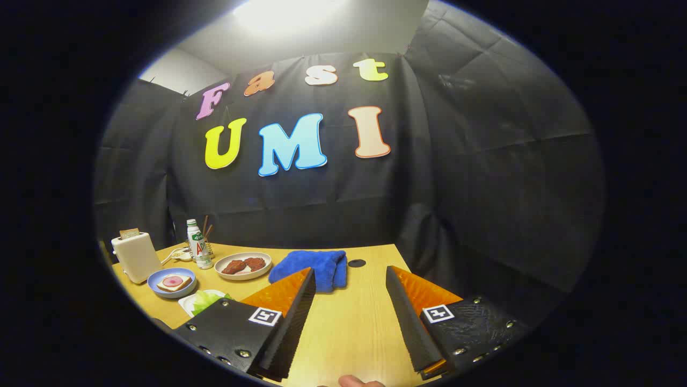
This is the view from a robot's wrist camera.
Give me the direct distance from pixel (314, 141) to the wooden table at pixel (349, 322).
29.9 inches
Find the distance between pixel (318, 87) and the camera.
29.2 inches
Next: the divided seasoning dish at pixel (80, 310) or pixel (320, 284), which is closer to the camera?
I can't answer that: there isn't a divided seasoning dish in the photo.
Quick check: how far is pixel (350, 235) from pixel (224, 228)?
25.8 inches
